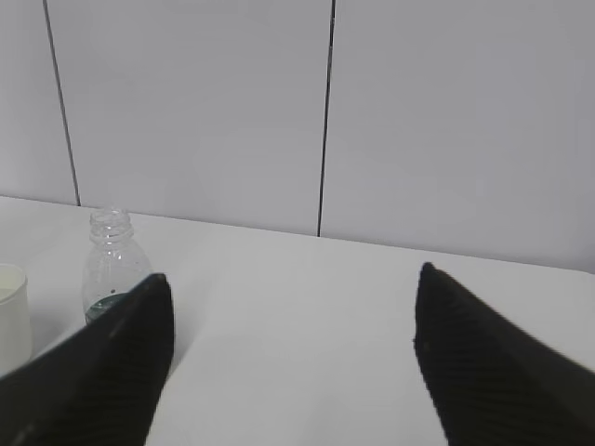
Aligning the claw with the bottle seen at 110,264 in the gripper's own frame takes 14.5 centimeters left and 12.2 centimeters down.
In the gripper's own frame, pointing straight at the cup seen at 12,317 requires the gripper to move down.
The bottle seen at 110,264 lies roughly 29.0 centimeters from the fingertips.
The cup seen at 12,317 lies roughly 40.6 centimeters from the fingertips.
